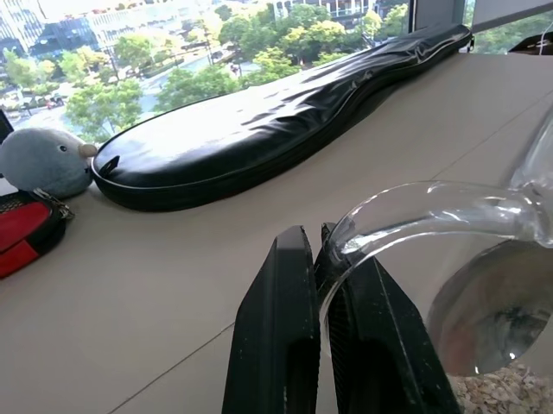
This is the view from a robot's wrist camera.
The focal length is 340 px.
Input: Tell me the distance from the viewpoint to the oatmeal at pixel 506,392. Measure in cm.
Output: 11.4 centimetres
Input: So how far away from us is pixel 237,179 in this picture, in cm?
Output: 27.0 centimetres
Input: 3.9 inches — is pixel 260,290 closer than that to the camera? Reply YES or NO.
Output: YES
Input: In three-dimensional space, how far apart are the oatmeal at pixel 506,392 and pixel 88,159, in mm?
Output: 364 millimetres
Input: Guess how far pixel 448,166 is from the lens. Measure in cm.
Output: 25.2 centimetres
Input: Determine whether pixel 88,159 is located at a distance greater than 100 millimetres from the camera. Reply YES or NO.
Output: YES
